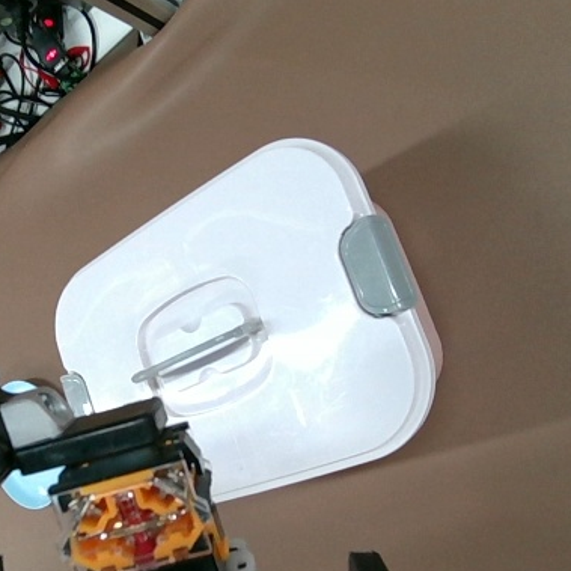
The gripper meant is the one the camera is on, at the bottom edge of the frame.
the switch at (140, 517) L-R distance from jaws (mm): 12 to the left
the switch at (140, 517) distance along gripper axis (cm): 1.3
